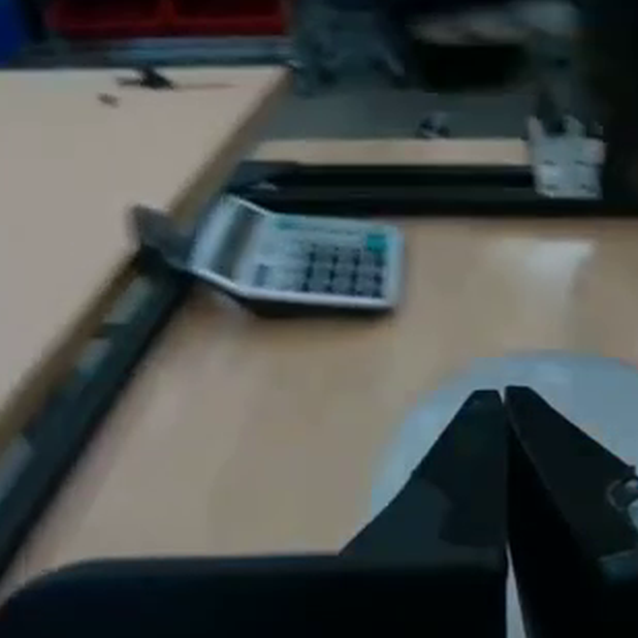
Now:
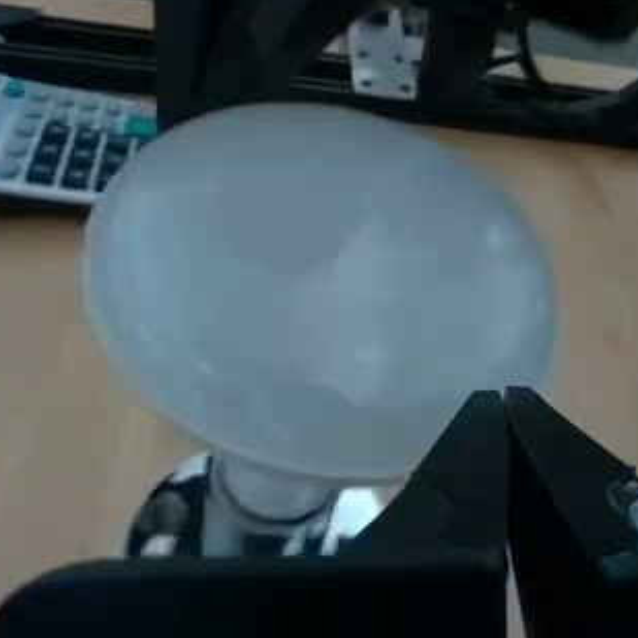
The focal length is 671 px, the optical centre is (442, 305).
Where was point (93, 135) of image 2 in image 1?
[341, 252]
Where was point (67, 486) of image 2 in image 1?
[337, 517]
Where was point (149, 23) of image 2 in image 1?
[379, 160]
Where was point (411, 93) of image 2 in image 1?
[592, 192]
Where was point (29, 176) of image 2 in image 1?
[300, 287]
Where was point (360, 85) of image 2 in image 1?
[544, 190]
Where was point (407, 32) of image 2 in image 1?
[588, 136]
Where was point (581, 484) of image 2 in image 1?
on the gripper
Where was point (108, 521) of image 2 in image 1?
hidden
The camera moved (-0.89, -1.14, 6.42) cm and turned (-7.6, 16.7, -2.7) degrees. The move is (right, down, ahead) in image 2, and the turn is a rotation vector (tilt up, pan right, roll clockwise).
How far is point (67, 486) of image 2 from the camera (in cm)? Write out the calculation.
Same point in image 1: (337, 517)
Lens distortion: small
Corrected for the turn = (337, 517) rotated by (7.6, -16.7, 2.7) degrees = (119, 427)
Shift in y = 427 − 486 = -59 px
Pixels from centre = 427 − 305 = 122 px
Depth = (focal length × move down − pixels from centre × move ahead) / shift = (671 × (-1.14) − 122 × 6.42) / (-59) = (-764.94 − 783.24) / (-59) = -1548.18 / (-59) = 26.2 cm
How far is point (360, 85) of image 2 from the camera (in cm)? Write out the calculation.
Same point in image 1: (544, 190)
Lens distortion: small
Corrected for the turn = (544, 190) rotated by (7.6, -16.7, 2.7) degrees = (355, 96)
Shift in y = 96 − 85 = 11 px
Pixels from centre = 96 − 305 = -209 px
Depth = (focal length × move down − pixels from centre × move ahead) / shift = (671 × (-1.14) − (-209) × 6.42) / 11 = (-764.94 − (-1341.78)) / 11 = 576.84 / 11 = 52.4 cm
